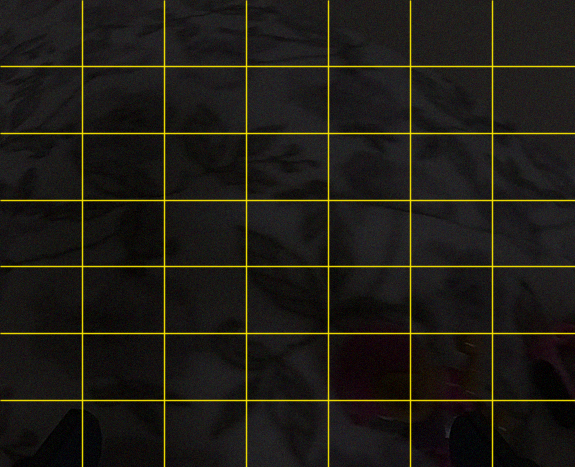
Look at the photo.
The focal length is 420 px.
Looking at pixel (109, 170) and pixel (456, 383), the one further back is pixel (109, 170).
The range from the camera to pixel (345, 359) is 14.5 centimeters.
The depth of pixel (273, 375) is 16.1 centimeters.
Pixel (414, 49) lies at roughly 31.3 centimeters from the camera.
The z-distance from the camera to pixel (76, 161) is 20.2 centimeters.
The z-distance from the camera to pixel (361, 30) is 32.2 centimeters.
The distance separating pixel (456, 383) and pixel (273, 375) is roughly 7.5 centimeters.
